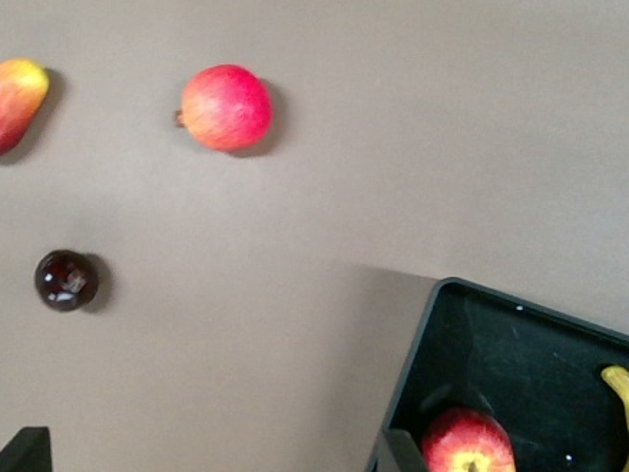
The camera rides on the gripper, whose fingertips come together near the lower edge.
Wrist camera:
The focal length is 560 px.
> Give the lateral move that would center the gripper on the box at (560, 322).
0.270 m to the right or so.
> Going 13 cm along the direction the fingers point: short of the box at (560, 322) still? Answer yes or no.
Yes
